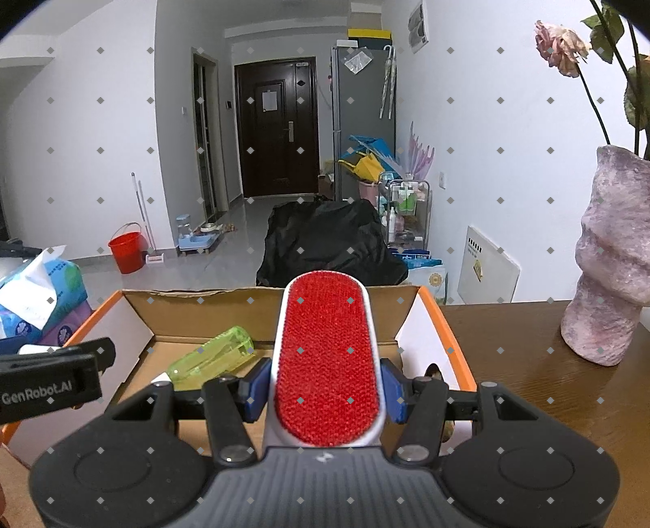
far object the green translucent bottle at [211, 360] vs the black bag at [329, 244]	the black bag
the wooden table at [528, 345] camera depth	0.289 meters
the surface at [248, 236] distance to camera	2.819 meters
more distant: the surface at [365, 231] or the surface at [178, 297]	the surface at [365, 231]
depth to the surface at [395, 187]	1.598 meters
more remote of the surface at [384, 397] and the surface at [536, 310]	the surface at [536, 310]
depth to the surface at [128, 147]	1.916 meters
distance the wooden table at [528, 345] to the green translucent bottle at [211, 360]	0.340 meters
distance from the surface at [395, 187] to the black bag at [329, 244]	0.617 meters
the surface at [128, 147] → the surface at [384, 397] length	2.763 meters
